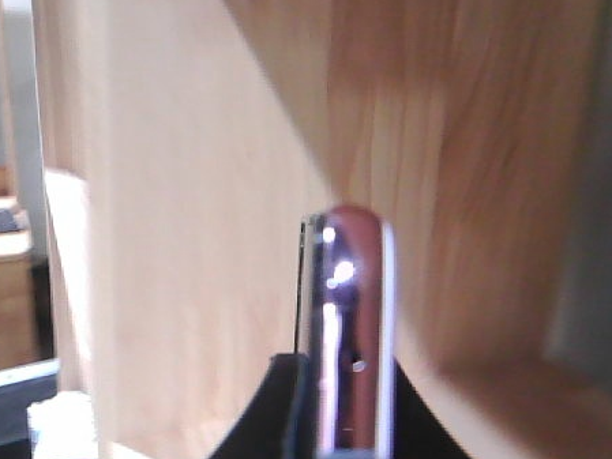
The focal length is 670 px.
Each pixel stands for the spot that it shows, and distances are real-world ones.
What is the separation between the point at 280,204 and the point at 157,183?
0.211 feet

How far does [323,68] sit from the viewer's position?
35.7cm

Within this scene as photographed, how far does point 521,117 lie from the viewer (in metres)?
0.389

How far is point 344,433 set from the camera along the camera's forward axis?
0.288 ft

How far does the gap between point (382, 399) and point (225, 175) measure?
9.47 inches

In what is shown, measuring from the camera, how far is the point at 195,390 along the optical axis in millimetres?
340

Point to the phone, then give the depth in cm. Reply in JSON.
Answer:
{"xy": [352, 339], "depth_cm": 9.2}

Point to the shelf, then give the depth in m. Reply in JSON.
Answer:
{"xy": [169, 202], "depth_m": 0.314}

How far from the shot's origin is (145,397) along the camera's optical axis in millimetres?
329

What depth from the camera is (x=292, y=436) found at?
8.7 centimetres

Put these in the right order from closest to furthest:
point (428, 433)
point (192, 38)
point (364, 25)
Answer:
point (428, 433)
point (192, 38)
point (364, 25)

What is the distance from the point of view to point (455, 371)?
1.342 feet

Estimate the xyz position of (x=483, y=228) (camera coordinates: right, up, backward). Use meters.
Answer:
(0.109, 0.001, -0.412)

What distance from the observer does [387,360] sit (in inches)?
3.73

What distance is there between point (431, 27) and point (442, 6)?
12mm

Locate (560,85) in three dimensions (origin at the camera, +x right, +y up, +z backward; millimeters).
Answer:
(146, 83, -384)

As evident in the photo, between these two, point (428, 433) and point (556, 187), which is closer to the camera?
point (428, 433)

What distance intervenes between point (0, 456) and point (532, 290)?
3.538 ft

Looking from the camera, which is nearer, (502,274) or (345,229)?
(345,229)
